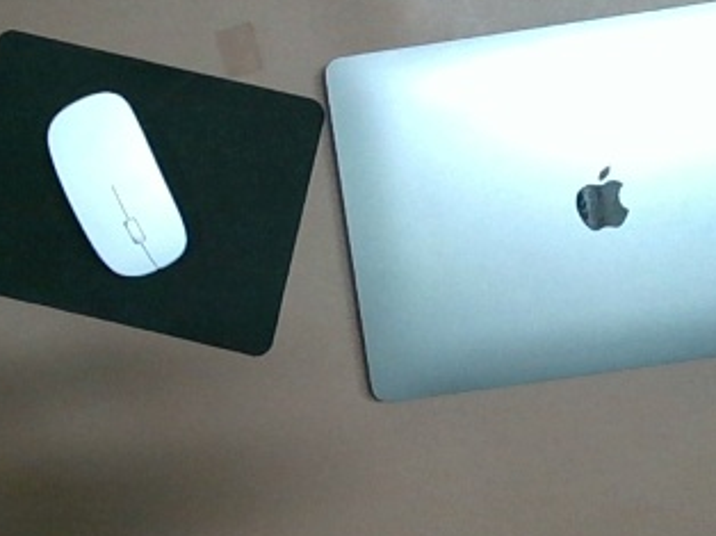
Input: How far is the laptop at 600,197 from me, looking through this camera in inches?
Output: 20.9 inches
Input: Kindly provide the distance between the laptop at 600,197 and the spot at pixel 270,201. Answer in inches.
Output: 7.8 inches
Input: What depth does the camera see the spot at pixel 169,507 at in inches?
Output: 22.0 inches
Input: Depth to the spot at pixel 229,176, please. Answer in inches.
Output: 21.1 inches
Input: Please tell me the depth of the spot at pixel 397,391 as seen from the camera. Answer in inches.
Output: 21.5 inches
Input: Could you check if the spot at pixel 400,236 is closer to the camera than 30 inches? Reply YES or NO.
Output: YES
